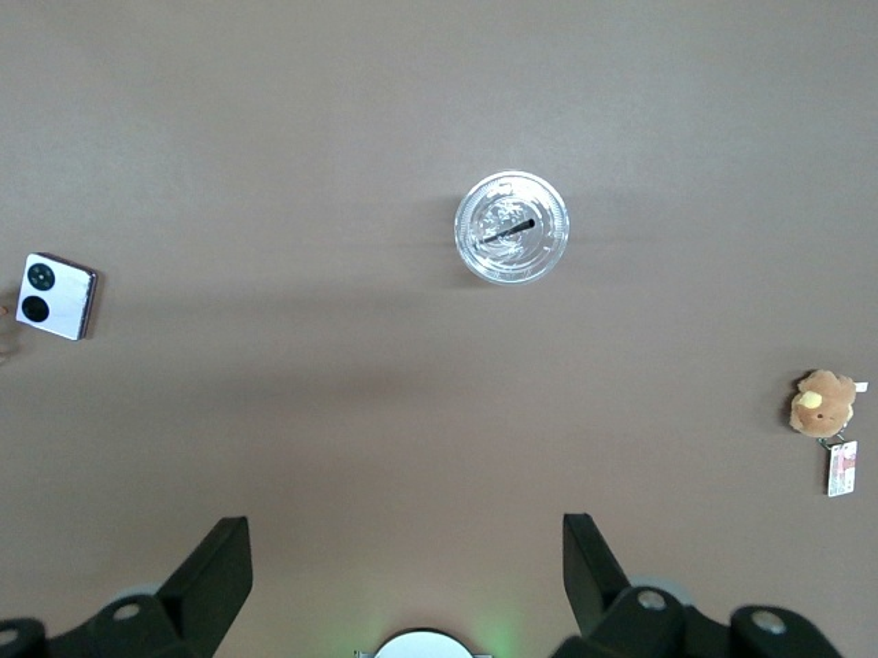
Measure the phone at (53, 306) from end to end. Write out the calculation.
True size: about 8.9 cm
Edges: (47, 332), (65, 260)
Size in the image = sqrt((65 - 47)^2 + (332 - 260)^2) = 74 px
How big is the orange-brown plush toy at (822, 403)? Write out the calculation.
True size: about 7.6 cm
Edges: (811, 436), (833, 374)
Size in the image = sqrt((833 - 811)^2 + (436 - 374)^2) = 66 px
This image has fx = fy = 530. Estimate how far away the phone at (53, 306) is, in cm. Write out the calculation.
Depth = focal length * true size / size in the image = 530 * 8.9 / 74 = 63.7 cm
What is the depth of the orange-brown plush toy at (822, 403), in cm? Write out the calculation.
Depth = focal length * true size / size in the image = 530 * 7.6 / 66 = 61.0 cm
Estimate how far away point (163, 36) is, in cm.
56.2
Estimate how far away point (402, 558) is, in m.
0.682
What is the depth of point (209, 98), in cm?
57.4
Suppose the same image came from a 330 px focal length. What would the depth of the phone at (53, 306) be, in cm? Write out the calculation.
Depth = focal length * true size / size in the image = 330 * 8.9 / 74 = 39.7 cm
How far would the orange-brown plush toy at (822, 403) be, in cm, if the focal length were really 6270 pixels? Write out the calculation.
Depth = focal length * true size / size in the image = 6270 * 7.6 / 66 = 722.0 cm
